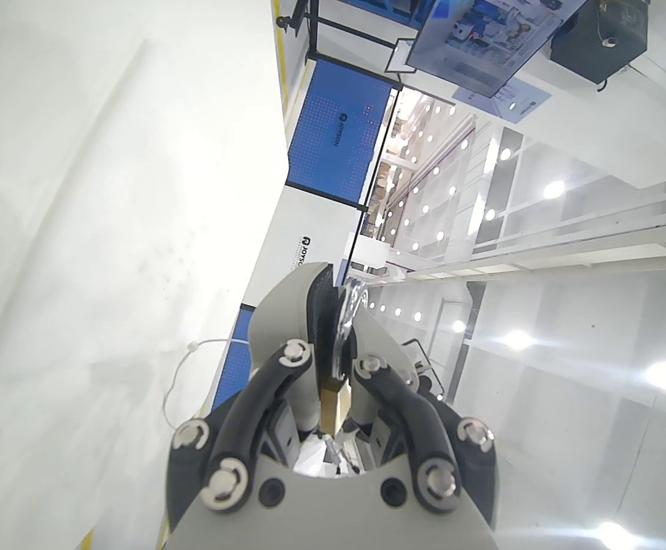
Using depth, how far is the spot at 166,79 from the spot at 335,48? [feet]
12.3 feet.
Using depth, how far is the spot at 284,218 from the spot at 524,513? [feet]
23.6 feet.
Using depth, how far is the spot at 433,92 from the spot at 263,8? [feet]
11.9 feet.
